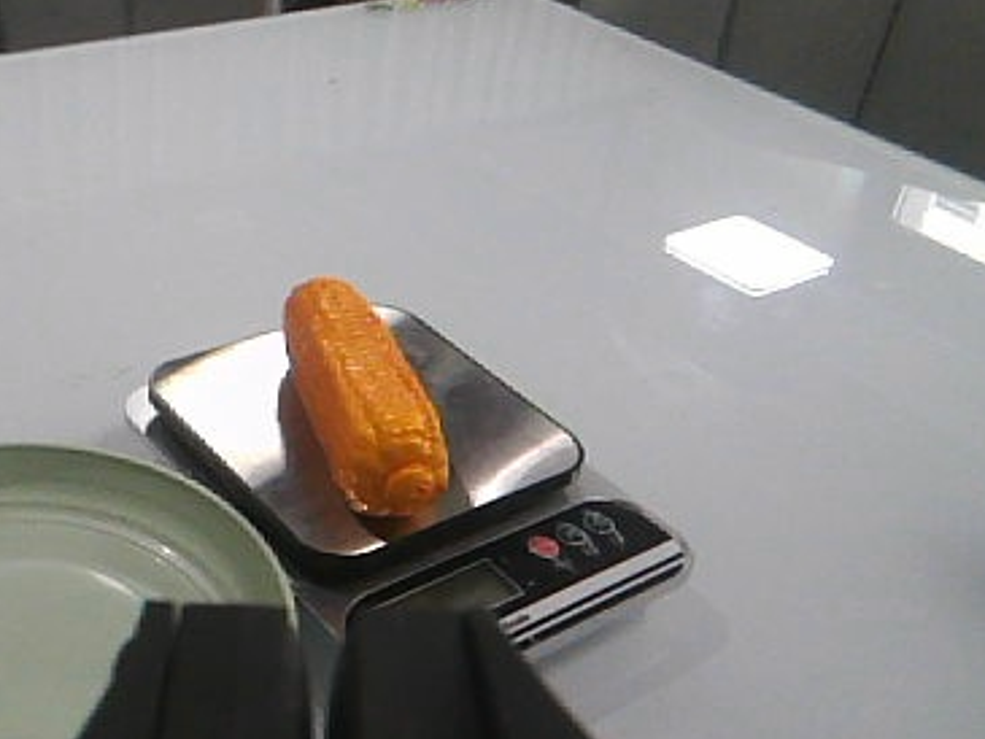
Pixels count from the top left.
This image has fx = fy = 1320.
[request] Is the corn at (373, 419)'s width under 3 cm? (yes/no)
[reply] no
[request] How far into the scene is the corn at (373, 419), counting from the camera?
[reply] Its depth is about 46.8 cm.
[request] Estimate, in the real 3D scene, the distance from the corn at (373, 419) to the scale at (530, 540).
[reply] About 8.2 cm.
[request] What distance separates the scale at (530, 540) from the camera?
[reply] Roughly 49.9 cm.
